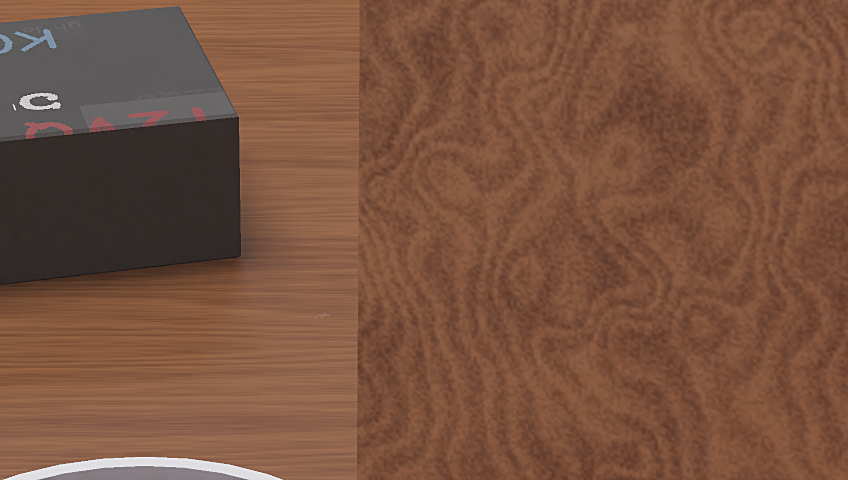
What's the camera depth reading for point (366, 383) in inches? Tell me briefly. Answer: About 14.2 inches from the camera.
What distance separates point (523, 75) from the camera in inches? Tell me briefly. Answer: Its depth is about 13.0 inches.
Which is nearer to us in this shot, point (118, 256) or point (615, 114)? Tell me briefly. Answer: Closer: point (615, 114)
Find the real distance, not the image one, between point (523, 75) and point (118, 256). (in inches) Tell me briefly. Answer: It comes to 15.9 inches.
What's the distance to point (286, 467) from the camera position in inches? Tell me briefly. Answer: I'd say 25.3 inches.
